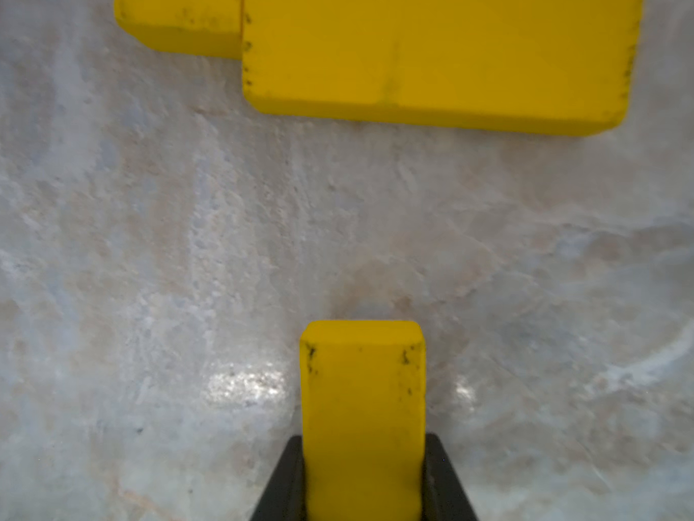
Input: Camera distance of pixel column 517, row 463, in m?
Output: 0.104 meters
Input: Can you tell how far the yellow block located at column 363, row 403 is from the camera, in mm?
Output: 80 millimeters
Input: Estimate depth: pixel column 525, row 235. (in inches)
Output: 3.7 inches
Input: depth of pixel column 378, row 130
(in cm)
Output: 9.5 centimeters
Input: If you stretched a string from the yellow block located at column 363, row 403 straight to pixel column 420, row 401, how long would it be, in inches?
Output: 0.5 inches
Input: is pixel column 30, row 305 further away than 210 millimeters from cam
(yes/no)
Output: No
